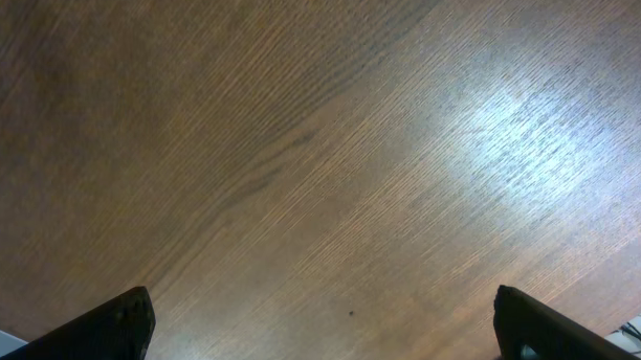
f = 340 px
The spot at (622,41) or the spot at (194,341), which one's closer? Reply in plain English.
The spot at (194,341) and the spot at (622,41) differ in depth, and the closer of them is the spot at (622,41).
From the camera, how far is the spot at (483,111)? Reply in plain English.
The scene depth at the spot at (483,111) is 25.6 centimeters.
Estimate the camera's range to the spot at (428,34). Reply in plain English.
The spot at (428,34) appears at a camera distance of 23.3 centimeters.
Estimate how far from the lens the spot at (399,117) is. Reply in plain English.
In this image, the depth of the spot at (399,117) is roughly 25.3 centimeters.
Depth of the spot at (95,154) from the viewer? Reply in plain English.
The range from the camera to the spot at (95,154) is 24.5 centimeters.
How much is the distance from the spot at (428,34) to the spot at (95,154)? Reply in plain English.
A straight line from the spot at (428,34) to the spot at (95,154) would be 25.2 centimeters long.
